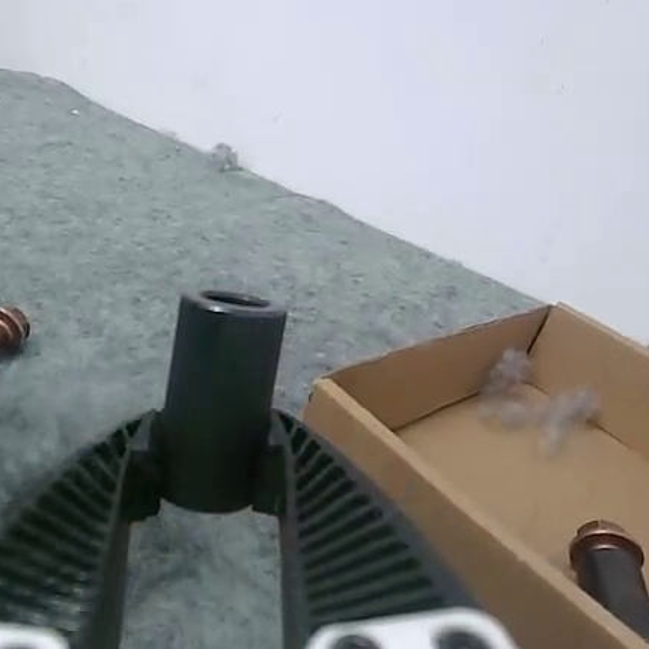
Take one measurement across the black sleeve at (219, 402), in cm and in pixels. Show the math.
Real size ≈ 1.9 cm
Edges: (165, 394), (271, 410)
Size in the image = sqrt((271 - 165)^2 + (410 - 394)^2) = 107 px
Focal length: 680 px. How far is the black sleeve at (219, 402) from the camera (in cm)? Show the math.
Distance from the camera = focal length * real size / size in the image = 680 * 1.9 / 107 = 12.1 cm
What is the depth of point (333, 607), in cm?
8.1
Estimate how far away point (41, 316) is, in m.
0.286
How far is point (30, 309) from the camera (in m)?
0.290
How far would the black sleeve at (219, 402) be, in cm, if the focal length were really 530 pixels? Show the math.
Distance from the camera = focal length * real size / size in the image = 530 * 1.9 / 107 = 9.4 cm
